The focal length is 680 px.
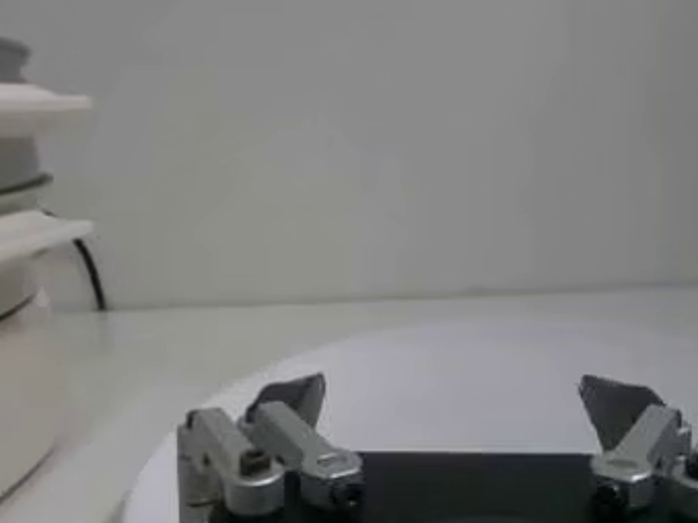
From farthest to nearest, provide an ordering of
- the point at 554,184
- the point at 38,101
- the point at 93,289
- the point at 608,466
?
the point at 93,289 → the point at 554,184 → the point at 38,101 → the point at 608,466

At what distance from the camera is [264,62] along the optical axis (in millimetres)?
598

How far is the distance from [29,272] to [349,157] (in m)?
0.30

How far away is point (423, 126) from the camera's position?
1.924ft

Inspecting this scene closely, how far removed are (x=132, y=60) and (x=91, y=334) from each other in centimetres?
24.4

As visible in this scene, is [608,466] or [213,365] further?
[213,365]

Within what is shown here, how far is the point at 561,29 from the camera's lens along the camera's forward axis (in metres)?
0.55

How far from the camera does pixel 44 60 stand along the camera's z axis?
634mm

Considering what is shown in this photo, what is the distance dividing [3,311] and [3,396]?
0.04 metres

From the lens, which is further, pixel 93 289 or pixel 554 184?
pixel 93 289

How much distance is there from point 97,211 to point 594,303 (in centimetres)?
45.9

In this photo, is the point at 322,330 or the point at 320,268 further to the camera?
the point at 320,268

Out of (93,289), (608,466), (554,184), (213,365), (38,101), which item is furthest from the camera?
(93,289)

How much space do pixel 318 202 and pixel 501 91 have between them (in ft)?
0.63

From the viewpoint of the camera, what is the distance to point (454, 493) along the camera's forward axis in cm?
14.8

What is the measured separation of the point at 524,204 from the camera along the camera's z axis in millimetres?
590

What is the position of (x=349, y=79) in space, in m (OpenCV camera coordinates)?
(0.001, -0.159, 0.587)

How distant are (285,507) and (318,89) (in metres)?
0.49

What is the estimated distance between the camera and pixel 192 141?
2.041ft

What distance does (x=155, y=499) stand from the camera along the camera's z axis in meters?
0.29

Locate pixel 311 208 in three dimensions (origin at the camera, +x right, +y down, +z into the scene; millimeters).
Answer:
(-32, -48, 620)

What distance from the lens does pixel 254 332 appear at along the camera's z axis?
22.40 inches

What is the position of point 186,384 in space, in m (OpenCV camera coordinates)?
(-0.109, 0.083, 0.479)
